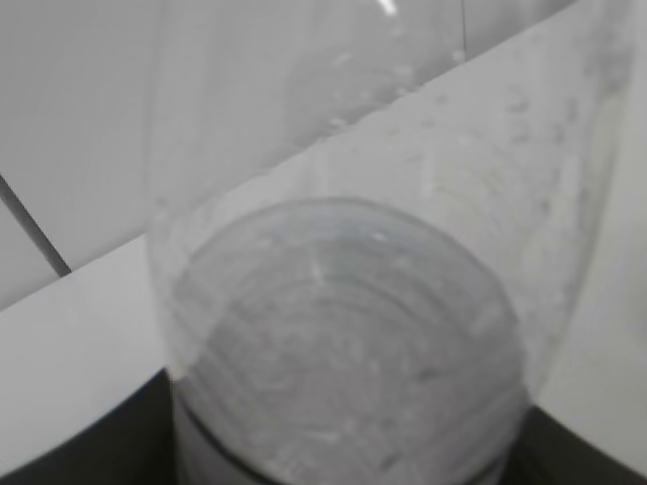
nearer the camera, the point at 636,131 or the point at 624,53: the point at 636,131
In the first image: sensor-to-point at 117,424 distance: 7.8 centimeters
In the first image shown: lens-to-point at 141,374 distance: 26.2 centimeters
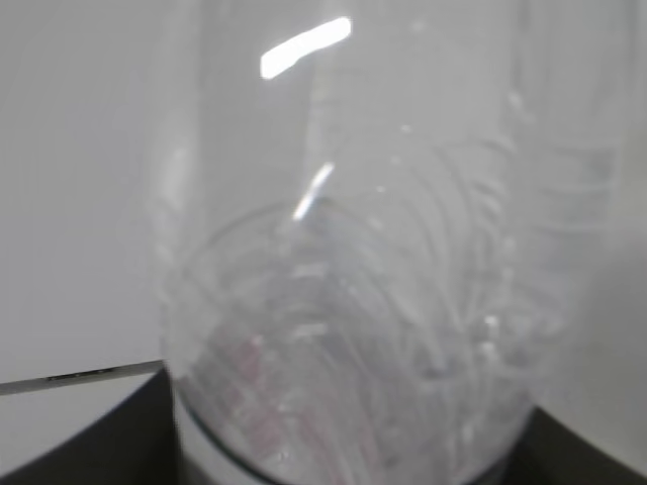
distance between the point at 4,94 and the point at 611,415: 39.5 centimeters
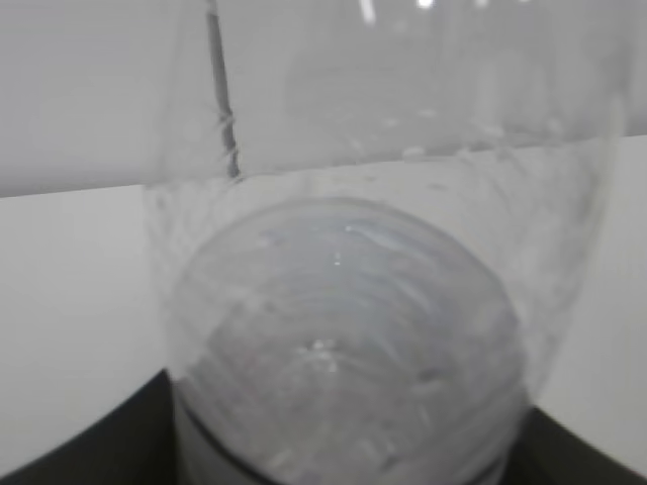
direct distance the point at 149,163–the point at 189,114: 4.6 centimeters
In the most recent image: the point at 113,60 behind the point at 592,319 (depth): 5.4 centimeters
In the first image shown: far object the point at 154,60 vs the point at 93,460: the point at 154,60
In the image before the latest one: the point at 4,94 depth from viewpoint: 32.8 centimeters
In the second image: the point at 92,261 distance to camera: 33.3 centimeters
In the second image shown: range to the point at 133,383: 33.5 centimeters
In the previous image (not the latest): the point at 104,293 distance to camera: 33.3 centimeters
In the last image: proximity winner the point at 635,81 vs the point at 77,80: the point at 77,80
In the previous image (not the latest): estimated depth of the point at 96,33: 34.7 centimeters
